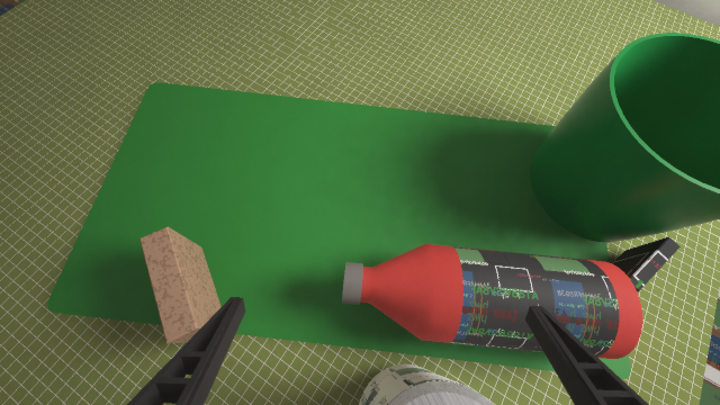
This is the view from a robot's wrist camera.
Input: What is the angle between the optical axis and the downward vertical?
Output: ~23 degrees.
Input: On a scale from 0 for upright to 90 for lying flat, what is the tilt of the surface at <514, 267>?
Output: ~60 degrees.
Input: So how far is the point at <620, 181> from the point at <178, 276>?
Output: ~0.31 metres.
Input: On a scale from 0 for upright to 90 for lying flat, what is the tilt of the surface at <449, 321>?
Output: ~50 degrees.
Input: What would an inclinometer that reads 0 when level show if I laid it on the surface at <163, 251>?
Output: ~0 degrees.
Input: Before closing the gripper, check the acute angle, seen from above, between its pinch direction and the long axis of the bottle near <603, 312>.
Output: ~4 degrees.
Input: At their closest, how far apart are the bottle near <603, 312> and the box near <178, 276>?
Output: ~0.09 metres.
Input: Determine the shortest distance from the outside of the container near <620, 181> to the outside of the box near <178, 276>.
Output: ~0.29 metres.
